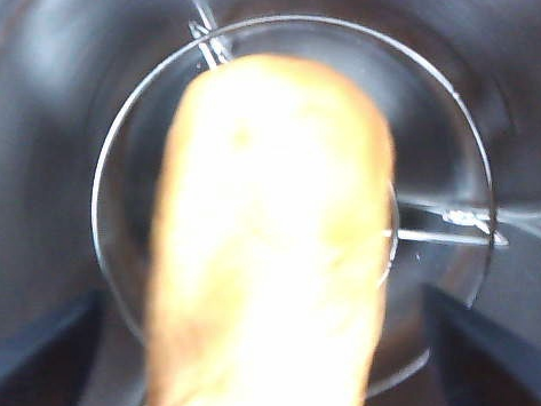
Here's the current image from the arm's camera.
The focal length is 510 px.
Operator: Check the wrist cam and decide if the hand goes up or down to aim at the potato at pixel (270, 252).
Robot: Up.
Operator: What's the distance to the potato at pixel (270, 252) from the camera position? Roughly is fine.
Robot: 10 cm.
